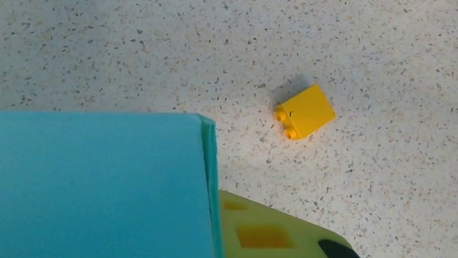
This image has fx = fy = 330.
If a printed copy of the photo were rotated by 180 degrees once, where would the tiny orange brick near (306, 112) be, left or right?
left
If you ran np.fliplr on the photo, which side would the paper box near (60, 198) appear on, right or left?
right
